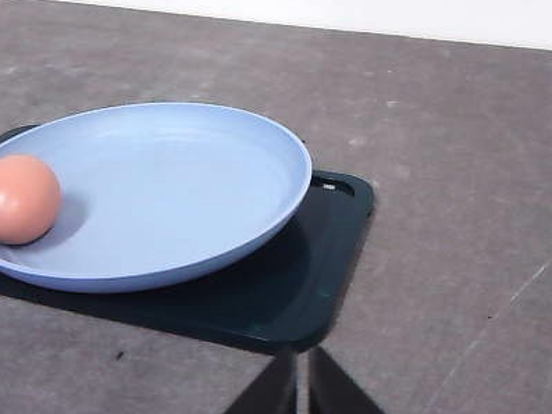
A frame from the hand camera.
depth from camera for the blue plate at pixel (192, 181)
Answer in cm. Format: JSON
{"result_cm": 40.2}
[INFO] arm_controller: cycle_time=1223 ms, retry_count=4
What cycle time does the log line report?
1223 ms
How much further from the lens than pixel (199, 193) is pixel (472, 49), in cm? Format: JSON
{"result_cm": 28.7}
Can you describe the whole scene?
A shallow light blue plate rests on a dark, flat tray, with a smooth pinkish-orange rounded object at its left side. The surface around them is a mottled grey-brown with a few marks, and there is a white strip along the top. The dark tips of a gripper show at the bottom edge.
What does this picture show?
A light blue plate holding a rounded pinkish-orange object sits on a flat black tray on a grey-brown surface.
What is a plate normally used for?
It is normally used for holding or serving food.
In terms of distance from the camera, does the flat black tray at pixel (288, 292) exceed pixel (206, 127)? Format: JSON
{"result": false}
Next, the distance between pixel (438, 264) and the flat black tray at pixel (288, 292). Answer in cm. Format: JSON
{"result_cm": 9.0}
